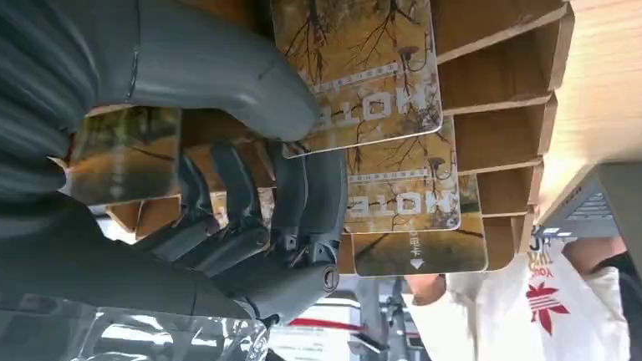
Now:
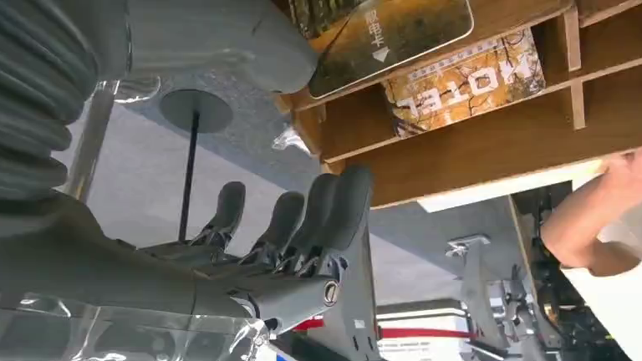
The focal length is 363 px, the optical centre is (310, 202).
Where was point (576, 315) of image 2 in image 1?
hidden
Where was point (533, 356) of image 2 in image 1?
[398, 353]
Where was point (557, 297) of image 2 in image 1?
hidden
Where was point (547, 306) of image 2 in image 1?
hidden
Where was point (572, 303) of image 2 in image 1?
hidden
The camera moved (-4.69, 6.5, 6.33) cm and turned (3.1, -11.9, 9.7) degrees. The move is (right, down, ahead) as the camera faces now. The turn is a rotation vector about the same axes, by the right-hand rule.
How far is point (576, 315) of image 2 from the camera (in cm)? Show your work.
Match in image 1: hidden, so can't triangulate
Depth by eye ≈ 156.0 cm
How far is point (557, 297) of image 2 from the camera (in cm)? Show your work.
Match in image 1: hidden, so can't triangulate
Depth by eye ≈ 162.6 cm
